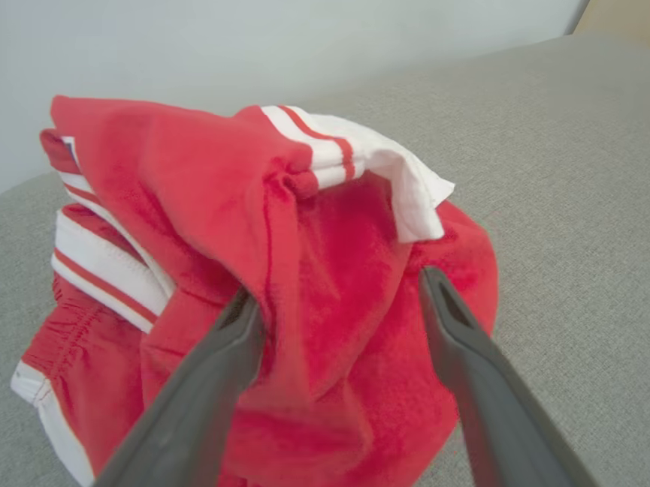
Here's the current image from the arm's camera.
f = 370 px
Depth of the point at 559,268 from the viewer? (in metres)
Somewhere near 0.248 metres.

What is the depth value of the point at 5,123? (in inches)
Around 15.5 inches.

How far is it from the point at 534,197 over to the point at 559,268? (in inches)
Around 3.0 inches.

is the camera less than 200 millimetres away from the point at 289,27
nope

